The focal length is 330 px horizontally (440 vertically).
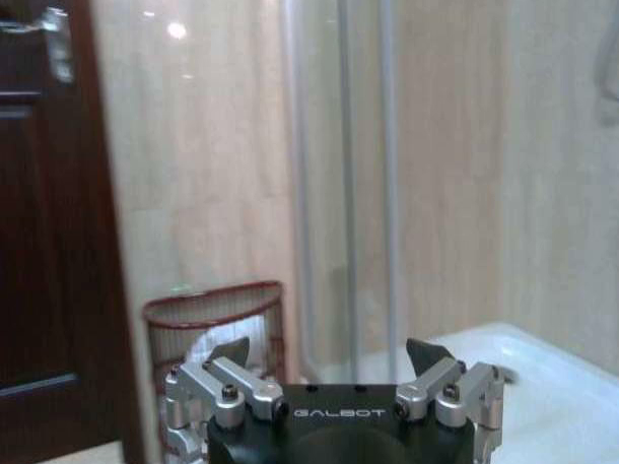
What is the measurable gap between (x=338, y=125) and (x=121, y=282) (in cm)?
67.0

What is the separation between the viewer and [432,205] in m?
1.145

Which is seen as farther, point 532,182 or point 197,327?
point 532,182

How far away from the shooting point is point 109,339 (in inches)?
39.33

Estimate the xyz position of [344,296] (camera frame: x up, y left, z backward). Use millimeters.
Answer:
(-104, -76, -696)

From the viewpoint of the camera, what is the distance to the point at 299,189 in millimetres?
943

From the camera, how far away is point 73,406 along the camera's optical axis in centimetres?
98.7

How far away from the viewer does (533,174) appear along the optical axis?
1078 mm

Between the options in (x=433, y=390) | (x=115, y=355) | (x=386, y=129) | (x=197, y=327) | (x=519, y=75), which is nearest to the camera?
(x=433, y=390)

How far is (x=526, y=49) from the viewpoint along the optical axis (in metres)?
1.079

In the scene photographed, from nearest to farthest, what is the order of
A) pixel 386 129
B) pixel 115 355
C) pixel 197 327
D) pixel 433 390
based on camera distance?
pixel 433 390 → pixel 386 129 → pixel 197 327 → pixel 115 355

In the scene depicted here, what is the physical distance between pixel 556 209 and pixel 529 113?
257 mm

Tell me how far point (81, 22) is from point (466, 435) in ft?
3.427

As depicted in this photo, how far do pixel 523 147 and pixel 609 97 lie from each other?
252 millimetres

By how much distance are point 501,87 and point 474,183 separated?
0.893 ft

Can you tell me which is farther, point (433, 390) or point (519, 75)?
point (519, 75)

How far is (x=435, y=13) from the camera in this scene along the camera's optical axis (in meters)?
1.088

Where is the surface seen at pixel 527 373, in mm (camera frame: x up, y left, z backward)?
(-335, -691, -1017)

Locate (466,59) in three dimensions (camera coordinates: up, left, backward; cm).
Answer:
(45.0, -54.7, -113.8)

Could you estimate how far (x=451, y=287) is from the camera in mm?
1196

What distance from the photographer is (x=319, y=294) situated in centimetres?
85.7

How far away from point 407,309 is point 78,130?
1103 mm

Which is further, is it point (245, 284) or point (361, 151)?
point (245, 284)
